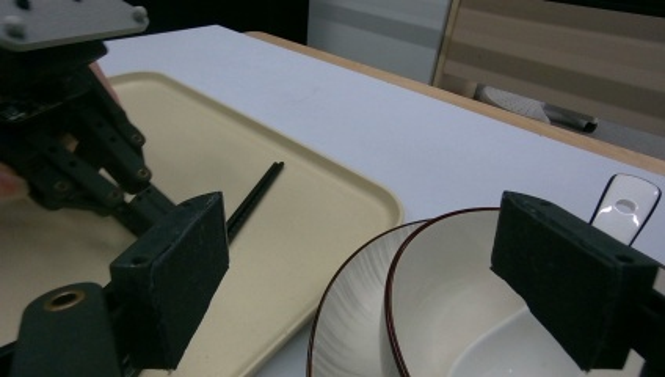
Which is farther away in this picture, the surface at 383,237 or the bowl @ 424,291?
surface at 383,237

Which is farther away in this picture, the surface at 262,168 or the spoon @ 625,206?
surface at 262,168

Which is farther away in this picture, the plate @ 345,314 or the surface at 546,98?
surface at 546,98

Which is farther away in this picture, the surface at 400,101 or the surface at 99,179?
surface at 400,101

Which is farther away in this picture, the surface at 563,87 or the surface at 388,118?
surface at 563,87

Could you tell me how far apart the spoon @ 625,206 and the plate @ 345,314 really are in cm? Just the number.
12.2

